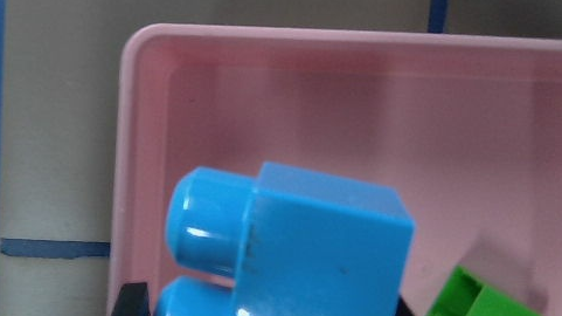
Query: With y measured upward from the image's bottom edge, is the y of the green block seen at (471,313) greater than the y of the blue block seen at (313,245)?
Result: no
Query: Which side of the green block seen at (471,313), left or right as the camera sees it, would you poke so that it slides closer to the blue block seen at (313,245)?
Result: right
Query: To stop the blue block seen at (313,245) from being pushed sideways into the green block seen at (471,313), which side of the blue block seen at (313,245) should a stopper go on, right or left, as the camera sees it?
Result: right
